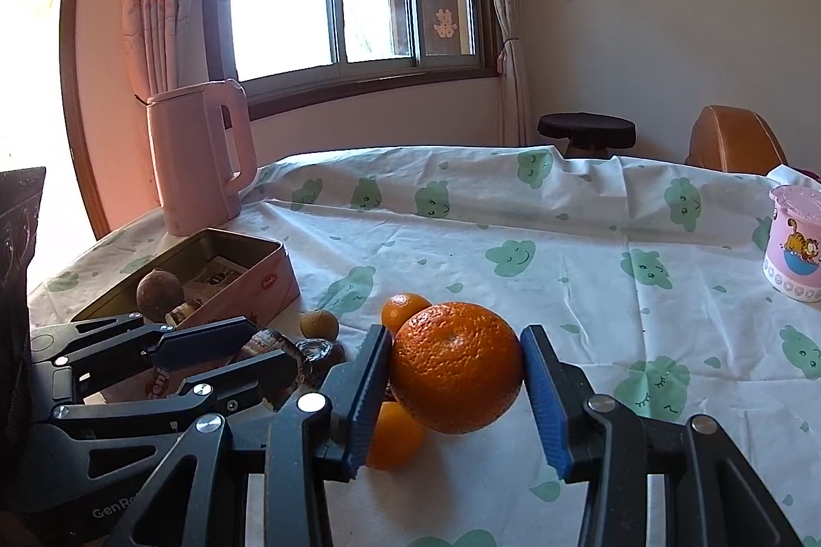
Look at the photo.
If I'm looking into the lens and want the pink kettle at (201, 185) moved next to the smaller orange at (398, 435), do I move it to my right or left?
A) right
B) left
B

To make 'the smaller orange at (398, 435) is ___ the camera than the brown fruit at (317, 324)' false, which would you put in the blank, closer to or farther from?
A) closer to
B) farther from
B

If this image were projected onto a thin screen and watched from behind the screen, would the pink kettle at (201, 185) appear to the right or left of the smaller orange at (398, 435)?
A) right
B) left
A

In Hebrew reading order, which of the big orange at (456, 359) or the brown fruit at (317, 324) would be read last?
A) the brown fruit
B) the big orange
A

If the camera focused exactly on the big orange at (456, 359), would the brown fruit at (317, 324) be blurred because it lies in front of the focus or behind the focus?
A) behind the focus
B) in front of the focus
A

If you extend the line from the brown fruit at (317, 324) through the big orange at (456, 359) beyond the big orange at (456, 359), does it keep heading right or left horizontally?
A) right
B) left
A

